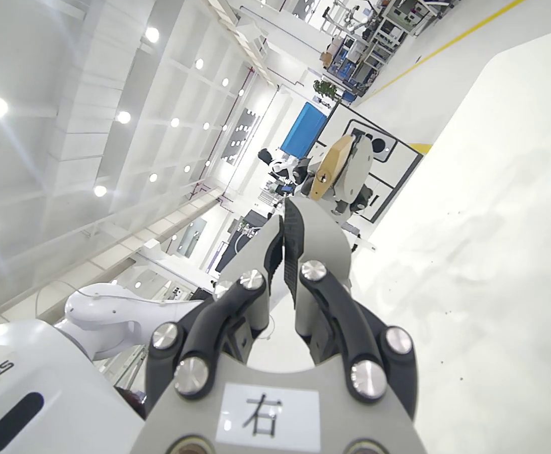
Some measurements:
Checking: how far is the keyhole at pixel 320,176 from the surface at 423,275? Answer: 0.31 m
camera to the surface at 140,51 distance pls Answer: 3.19 m
The surface at 130,424 further away than the surface at 135,83? Answer: no
What's the range from the camera to the keyhole at pixel 320,176? Answer: 0.21 m
the depth at the surface at 423,275? Answer: 0.40 m
Compute the depth of the surface at 58,86 in camera coordinates. Answer: 2.56 m
